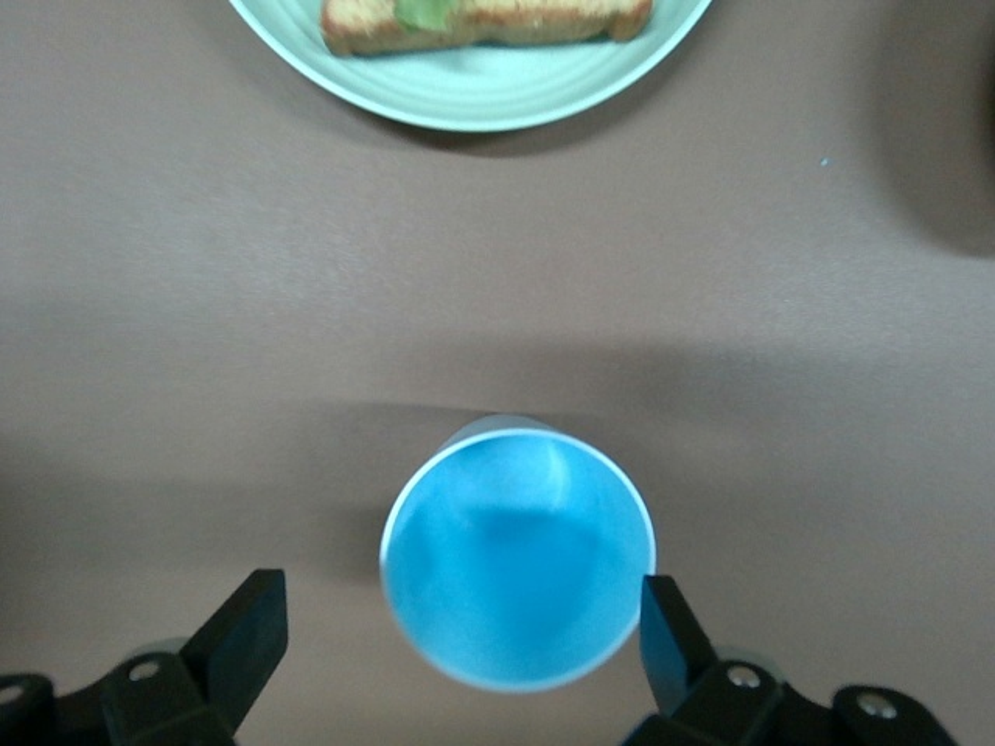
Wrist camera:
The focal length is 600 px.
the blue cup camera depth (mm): 250
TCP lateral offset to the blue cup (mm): 17 right
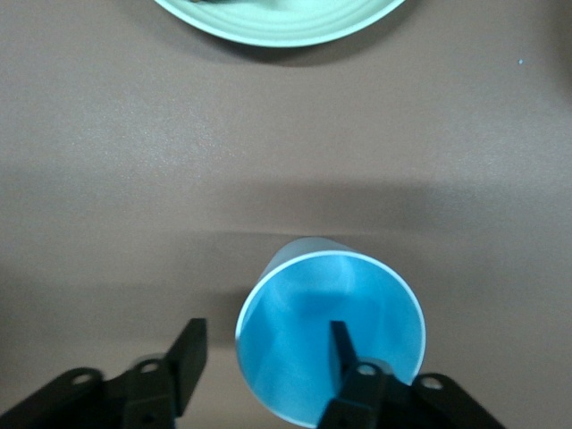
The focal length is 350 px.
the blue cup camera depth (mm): 219
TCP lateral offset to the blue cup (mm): 28 right
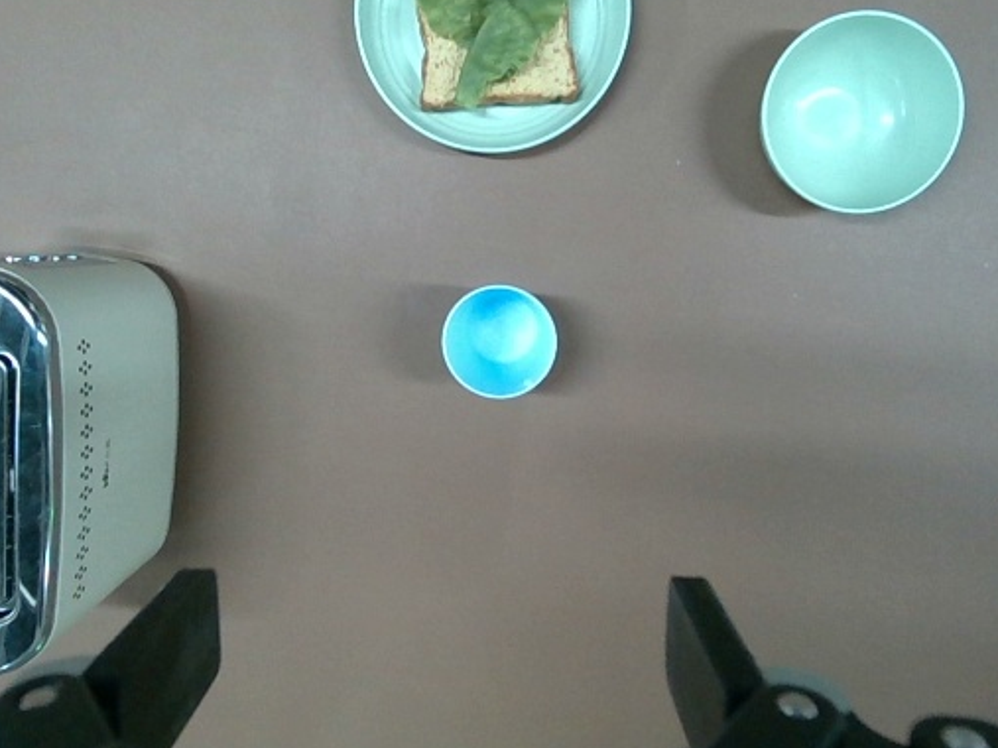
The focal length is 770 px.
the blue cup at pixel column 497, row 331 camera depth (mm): 588
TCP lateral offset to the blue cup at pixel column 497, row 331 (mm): 13 right
